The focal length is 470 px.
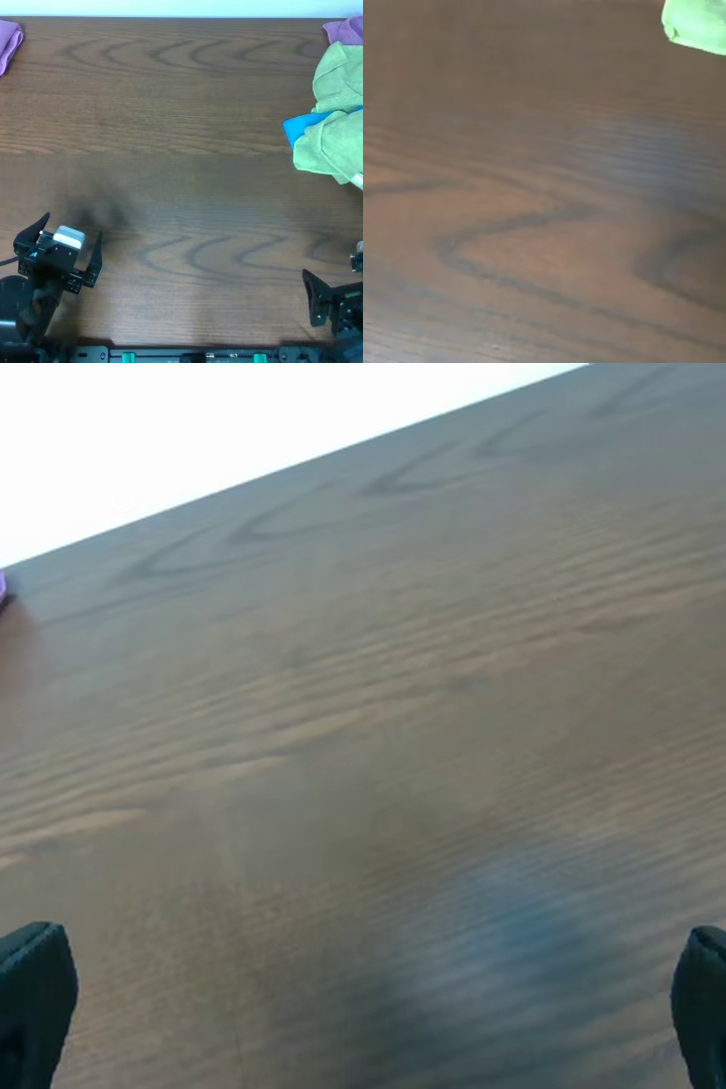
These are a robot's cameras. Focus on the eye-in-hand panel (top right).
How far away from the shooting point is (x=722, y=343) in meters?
0.276

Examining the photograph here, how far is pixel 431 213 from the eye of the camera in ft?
1.086

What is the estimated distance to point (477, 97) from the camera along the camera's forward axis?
36.2 cm

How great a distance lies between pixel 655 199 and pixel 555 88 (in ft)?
0.377

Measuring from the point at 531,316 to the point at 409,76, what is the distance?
0.212m

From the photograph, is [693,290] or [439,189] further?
[439,189]

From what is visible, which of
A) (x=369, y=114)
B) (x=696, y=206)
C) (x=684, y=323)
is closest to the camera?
(x=684, y=323)

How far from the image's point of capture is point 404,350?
29.9cm

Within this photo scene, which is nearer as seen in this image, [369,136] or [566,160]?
[566,160]

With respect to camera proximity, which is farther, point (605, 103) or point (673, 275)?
point (605, 103)

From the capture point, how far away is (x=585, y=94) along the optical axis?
35.0 cm

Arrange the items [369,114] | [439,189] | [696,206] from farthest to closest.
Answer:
[369,114]
[439,189]
[696,206]

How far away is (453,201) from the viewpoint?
0.333 m

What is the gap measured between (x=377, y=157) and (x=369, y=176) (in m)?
0.016

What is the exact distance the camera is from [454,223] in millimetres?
326

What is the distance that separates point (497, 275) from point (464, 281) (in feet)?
0.073

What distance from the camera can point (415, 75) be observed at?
1.237 ft

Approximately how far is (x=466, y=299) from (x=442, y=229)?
5.1 centimetres

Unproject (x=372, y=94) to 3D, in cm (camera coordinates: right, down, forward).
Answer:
(-13.7, -7.0, 37.6)

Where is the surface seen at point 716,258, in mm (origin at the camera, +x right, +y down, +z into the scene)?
(110, 49, 294)

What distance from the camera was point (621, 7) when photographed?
0.376 metres

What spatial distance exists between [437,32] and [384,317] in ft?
0.751

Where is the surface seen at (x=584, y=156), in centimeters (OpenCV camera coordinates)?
(2.9, -1.8, 33.2)
